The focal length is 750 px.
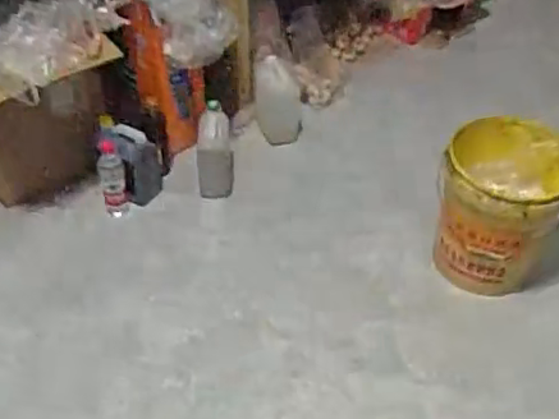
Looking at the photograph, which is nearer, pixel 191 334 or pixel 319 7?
pixel 191 334

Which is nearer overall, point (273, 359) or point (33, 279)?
point (273, 359)

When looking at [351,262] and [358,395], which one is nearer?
[358,395]

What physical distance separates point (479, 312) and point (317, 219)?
1.703ft

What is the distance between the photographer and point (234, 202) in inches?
84.97

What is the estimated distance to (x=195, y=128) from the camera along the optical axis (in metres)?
2.129

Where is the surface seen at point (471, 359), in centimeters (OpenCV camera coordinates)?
(46.4, 36.4, 179.6)

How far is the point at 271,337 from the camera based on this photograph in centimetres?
185.9

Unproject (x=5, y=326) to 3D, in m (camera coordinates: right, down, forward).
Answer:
(-0.684, 0.293, 1.872)

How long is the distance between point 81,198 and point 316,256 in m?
0.680

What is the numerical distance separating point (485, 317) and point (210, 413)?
0.726 m

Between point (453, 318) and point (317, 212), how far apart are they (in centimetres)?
50.3

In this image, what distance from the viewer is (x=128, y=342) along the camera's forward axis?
1.842 meters

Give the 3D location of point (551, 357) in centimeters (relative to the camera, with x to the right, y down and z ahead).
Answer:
(66.2, 35.9, 180.2)

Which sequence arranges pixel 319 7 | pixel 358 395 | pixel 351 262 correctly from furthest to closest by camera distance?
pixel 319 7 > pixel 351 262 > pixel 358 395

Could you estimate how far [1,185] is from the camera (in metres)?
2.139

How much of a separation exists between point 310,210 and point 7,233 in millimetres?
860

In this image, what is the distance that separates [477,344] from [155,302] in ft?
2.682

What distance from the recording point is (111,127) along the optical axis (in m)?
2.053

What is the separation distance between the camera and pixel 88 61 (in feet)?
6.014

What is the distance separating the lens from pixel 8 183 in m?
2.136

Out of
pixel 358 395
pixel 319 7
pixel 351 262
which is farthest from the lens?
pixel 319 7

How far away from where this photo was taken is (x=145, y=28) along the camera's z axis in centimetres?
195.8
